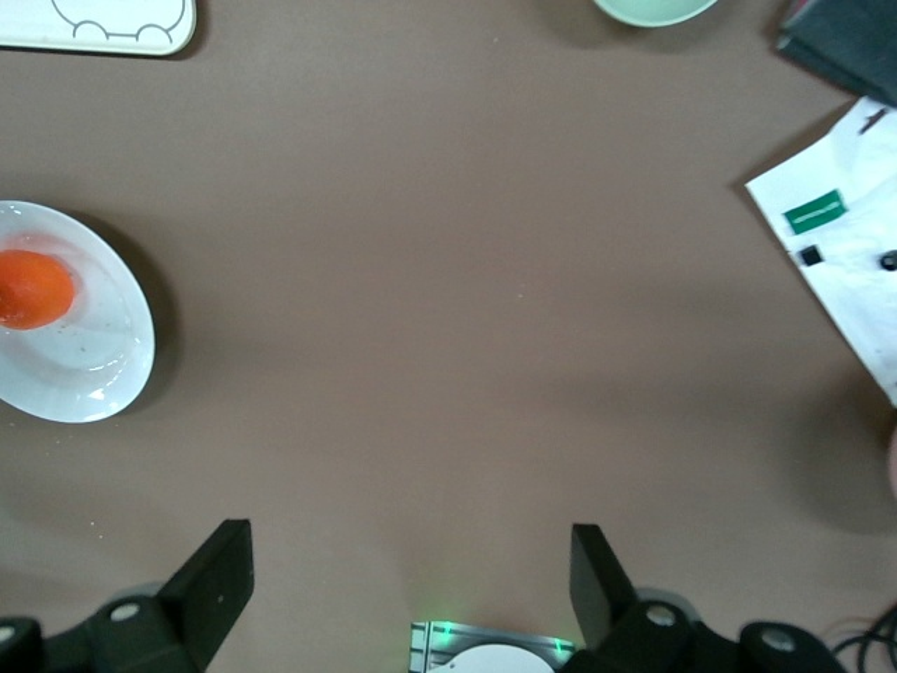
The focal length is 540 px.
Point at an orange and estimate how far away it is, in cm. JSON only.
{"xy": [32, 288], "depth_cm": 48.8}
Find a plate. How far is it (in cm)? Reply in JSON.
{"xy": [100, 363], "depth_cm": 56.3}
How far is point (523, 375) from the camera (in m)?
0.530
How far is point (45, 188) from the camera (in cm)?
51.2
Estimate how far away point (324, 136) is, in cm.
47.1
